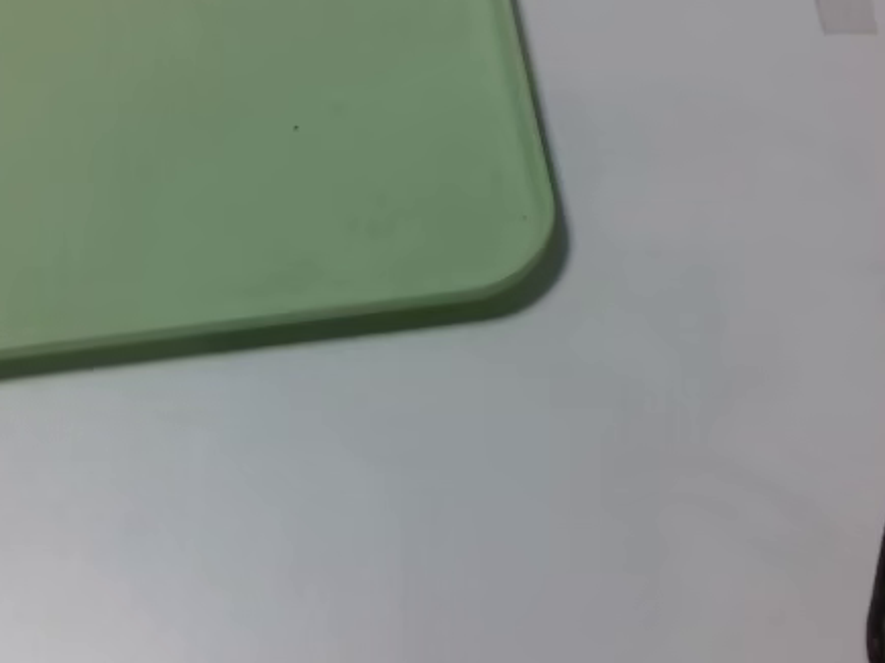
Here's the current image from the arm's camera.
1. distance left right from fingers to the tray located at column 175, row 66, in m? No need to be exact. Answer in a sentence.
It comes to 0.07 meters left.
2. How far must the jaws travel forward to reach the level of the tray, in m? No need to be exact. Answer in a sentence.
The tray is 0.35 meters ahead.
